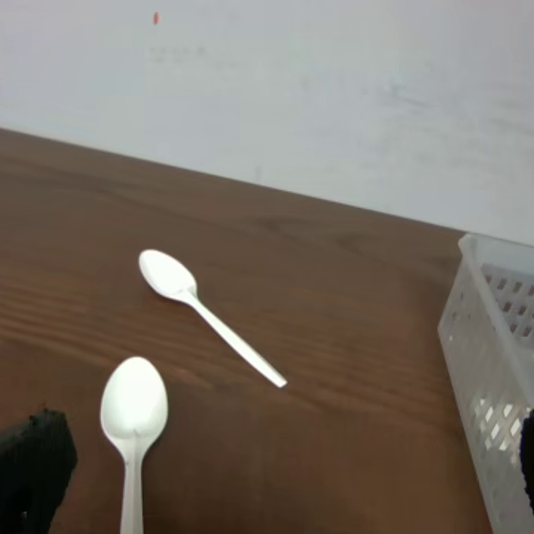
L/R offset to the spoon seen at column 166, row 275 from the tips in millimetres?
101 mm left.
Along the approach axis only, how far from the fingertips to the spoon seen at column 166, row 275 in millimetres?
276 mm.
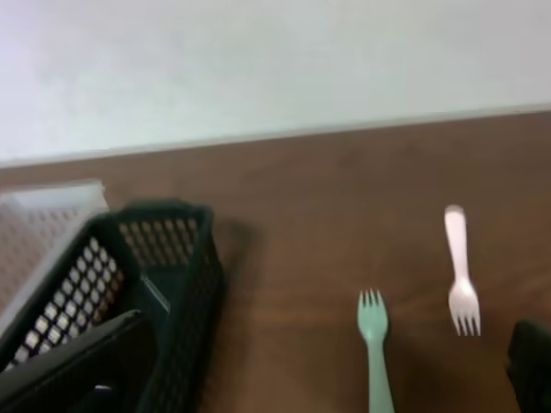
L/R offset to the black basket seen at column 139, row 260 from the tips in millimetres?
200 mm left.
Along the approach axis only, how far from the fingertips to the black basket seen at column 139, row 260 in millimetres?
262 mm.
